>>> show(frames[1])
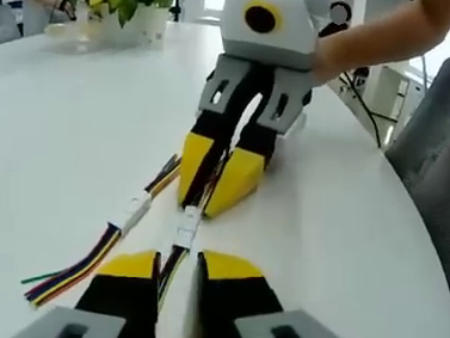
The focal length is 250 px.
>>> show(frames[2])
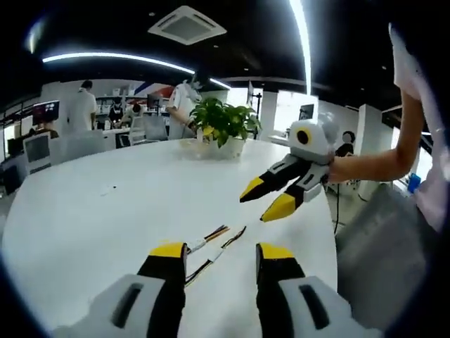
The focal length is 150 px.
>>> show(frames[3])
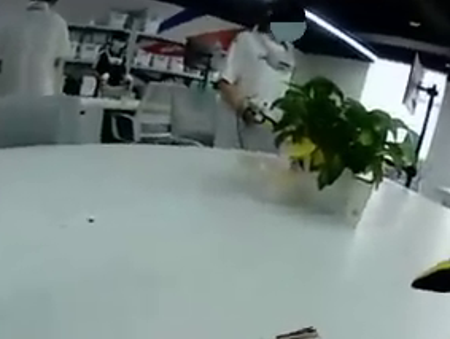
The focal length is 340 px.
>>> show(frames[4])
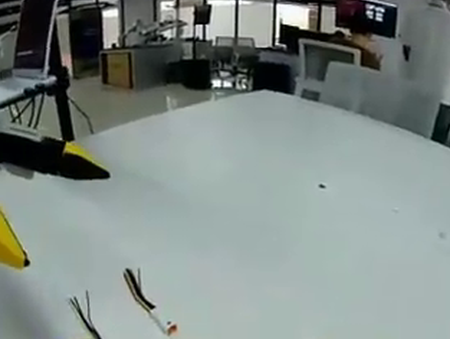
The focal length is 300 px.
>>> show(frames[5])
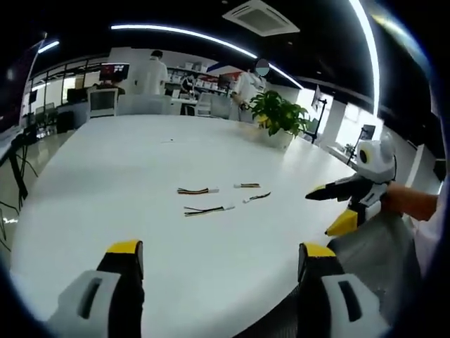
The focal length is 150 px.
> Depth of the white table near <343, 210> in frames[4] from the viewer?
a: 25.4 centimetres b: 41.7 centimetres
b
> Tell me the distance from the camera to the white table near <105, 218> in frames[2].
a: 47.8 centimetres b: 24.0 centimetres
b
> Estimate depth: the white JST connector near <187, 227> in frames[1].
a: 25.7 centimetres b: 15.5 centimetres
b
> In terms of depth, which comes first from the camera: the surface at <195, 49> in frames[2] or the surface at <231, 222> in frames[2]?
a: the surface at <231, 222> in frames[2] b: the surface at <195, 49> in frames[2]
a
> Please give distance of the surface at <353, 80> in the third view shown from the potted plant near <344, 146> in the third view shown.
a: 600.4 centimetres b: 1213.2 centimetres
a
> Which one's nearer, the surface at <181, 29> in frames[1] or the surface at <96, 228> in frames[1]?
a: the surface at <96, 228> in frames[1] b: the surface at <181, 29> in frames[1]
a
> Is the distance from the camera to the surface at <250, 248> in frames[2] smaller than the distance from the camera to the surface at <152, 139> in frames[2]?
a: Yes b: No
a
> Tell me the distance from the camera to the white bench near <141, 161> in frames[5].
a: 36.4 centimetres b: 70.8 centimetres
a
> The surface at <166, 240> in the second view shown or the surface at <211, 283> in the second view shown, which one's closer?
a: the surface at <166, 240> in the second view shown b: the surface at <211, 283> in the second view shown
b
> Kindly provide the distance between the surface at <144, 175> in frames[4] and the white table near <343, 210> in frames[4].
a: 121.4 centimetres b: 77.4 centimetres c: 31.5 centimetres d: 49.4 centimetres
c
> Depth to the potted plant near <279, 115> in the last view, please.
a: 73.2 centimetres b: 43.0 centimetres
a
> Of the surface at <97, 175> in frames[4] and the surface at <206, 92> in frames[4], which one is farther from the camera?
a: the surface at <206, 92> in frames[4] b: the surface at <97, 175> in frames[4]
a
